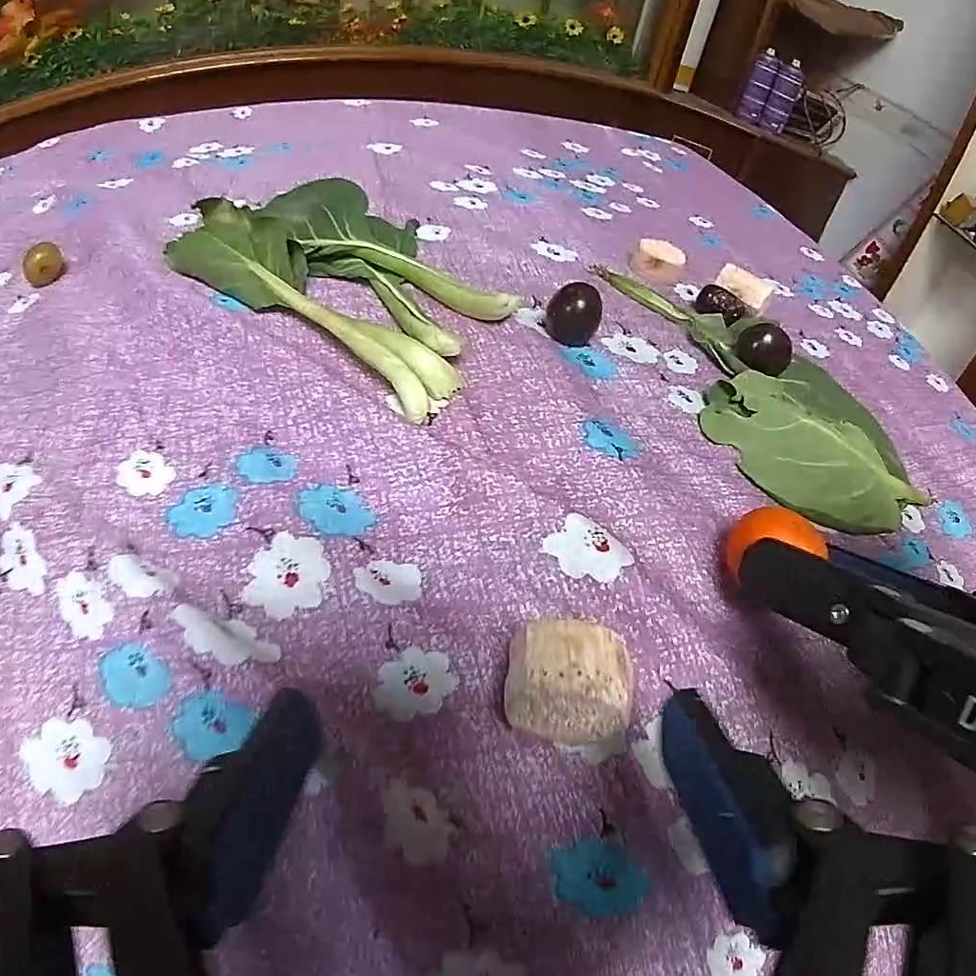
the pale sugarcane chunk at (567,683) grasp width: 3.0 centimetres
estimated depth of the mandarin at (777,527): 16.2 centimetres
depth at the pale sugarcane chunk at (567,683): 12.2 centimetres
